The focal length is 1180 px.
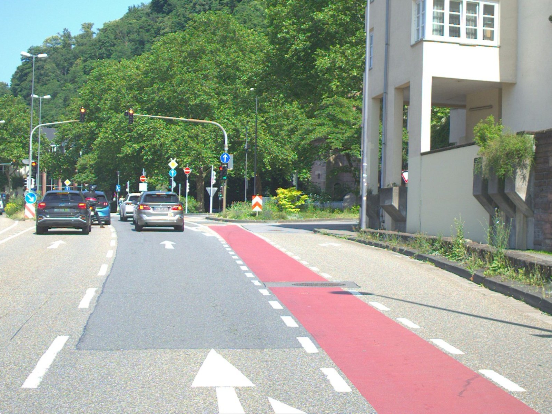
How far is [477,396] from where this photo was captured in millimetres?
8693

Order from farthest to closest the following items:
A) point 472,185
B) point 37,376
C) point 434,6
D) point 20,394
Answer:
point 434,6
point 472,185
point 37,376
point 20,394

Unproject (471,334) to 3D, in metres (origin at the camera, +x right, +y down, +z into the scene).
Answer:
(2.07, 1.34, 12.55)

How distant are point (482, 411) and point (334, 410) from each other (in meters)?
1.01

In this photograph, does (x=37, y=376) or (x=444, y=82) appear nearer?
(x=37, y=376)

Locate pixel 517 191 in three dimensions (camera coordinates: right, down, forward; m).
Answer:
(6.10, -0.37, 29.97)

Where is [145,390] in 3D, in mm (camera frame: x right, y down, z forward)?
(-987, 1370, 8910)

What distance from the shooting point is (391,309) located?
1511cm

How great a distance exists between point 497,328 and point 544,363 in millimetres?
2655

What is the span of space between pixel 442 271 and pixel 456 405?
1489cm

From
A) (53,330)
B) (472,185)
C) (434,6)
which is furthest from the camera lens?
(434,6)

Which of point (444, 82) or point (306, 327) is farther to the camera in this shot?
point (444, 82)

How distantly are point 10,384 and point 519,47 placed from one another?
34.1 metres

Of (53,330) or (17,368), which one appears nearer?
(17,368)

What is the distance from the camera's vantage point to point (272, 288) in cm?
1864

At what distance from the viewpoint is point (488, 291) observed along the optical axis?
18788mm

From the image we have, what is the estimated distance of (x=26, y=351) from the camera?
1085 centimetres

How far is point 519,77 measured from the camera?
40.7 meters

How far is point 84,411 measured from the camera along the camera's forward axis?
816 cm

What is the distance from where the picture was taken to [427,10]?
4094 cm

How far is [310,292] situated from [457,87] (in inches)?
1057

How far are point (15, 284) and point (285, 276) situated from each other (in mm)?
4973

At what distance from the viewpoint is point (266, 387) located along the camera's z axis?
9007 millimetres
